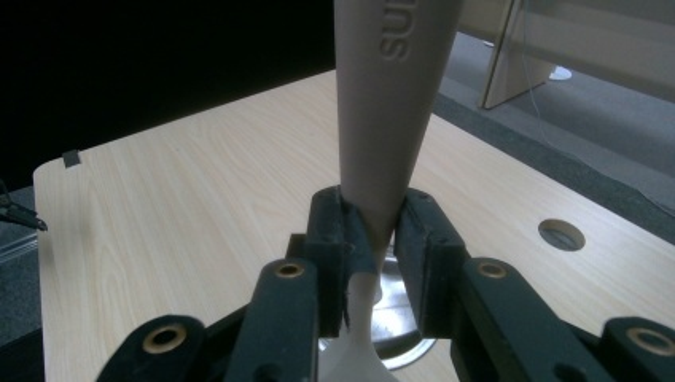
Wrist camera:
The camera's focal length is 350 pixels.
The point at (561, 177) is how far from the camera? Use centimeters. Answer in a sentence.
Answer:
Along the camera's viewing axis, the point at (561, 177) is 162.4 cm out.
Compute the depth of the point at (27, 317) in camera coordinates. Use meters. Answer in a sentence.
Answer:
The camera is separated from the point at (27, 317) by 1.041 m.
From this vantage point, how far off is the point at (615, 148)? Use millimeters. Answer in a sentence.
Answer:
In this image, the depth of the point at (615, 148) is roughly 1771 mm.
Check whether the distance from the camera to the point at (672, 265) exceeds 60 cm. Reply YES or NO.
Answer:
NO
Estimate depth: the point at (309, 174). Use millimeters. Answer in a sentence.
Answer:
Along the camera's viewing axis, the point at (309, 174) is 501 mm out.
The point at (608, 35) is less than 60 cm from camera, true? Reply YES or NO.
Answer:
NO
